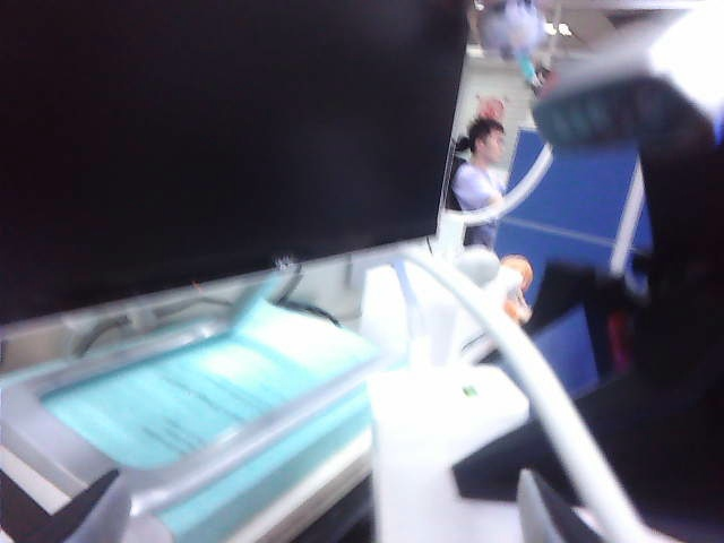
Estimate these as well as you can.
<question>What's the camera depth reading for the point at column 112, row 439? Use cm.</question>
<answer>28 cm</answer>
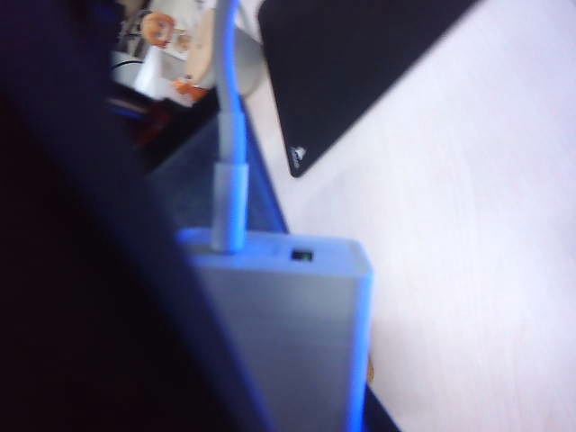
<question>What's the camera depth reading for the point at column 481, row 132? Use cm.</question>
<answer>29 cm</answer>
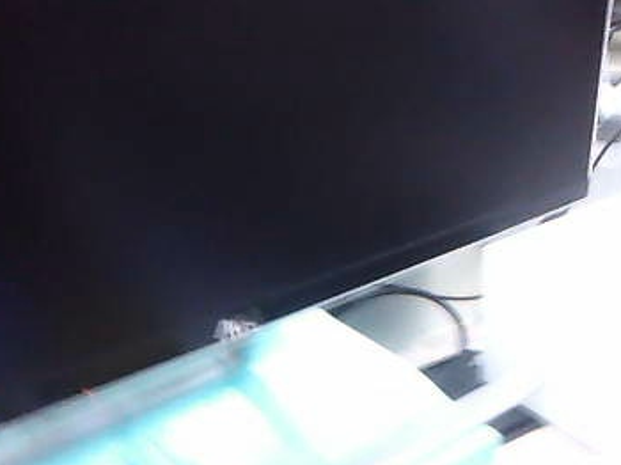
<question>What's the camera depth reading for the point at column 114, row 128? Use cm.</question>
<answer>32 cm</answer>
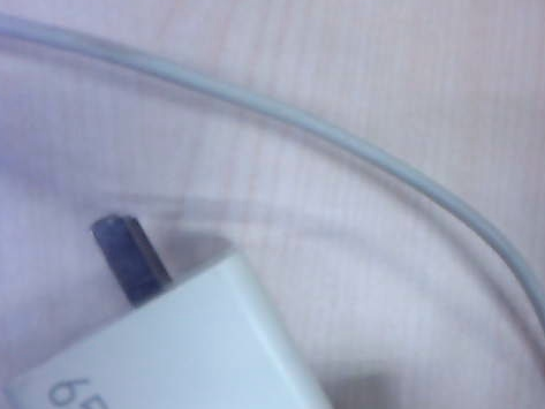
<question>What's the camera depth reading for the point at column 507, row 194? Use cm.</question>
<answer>13 cm</answer>
